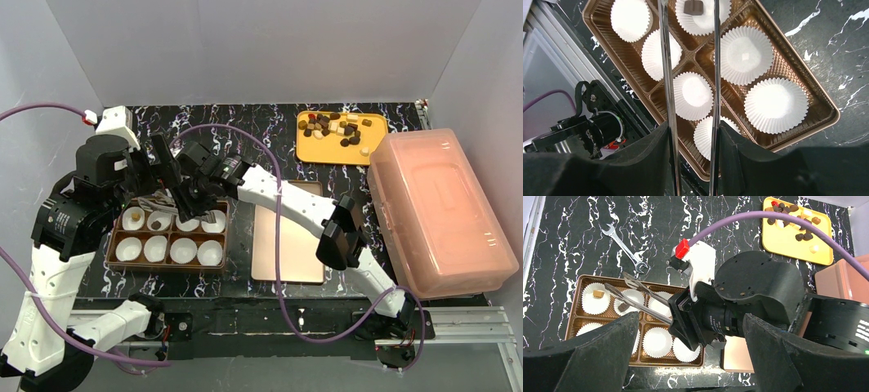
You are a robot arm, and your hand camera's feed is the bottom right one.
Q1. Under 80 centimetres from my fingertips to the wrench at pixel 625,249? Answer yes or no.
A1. yes

